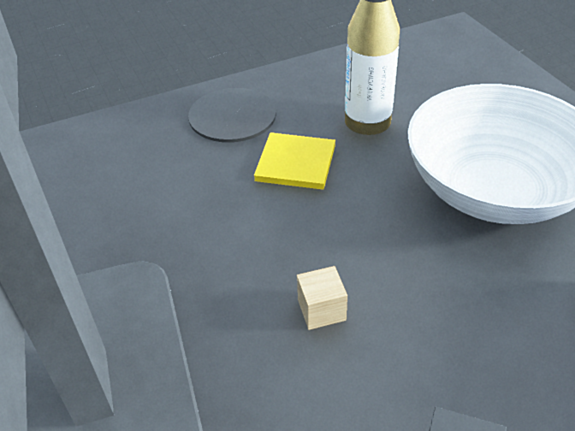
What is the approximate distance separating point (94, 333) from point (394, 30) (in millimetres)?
373

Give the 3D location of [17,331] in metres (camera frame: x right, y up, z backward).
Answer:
(-0.144, -0.062, -0.360)

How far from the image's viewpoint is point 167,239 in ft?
1.911

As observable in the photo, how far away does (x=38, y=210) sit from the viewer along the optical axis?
1.157 ft

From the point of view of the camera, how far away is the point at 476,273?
1.782 feet

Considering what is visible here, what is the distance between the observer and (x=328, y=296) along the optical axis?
0.493 m

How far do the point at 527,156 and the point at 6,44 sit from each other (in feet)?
1.561

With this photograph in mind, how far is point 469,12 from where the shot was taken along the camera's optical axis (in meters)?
2.122

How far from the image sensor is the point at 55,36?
2.077 metres

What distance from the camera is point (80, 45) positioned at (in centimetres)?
203.2

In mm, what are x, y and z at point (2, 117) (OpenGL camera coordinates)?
(-133, 46, -317)

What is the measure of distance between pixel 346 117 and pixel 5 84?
328 mm

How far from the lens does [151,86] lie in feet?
6.112

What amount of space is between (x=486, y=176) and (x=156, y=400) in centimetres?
36.3

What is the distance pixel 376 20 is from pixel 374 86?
6.6cm

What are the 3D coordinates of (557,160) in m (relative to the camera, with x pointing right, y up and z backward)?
(0.255, 0.052, -0.616)

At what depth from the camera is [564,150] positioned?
0.614 m

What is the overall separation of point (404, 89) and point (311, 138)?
14.3cm
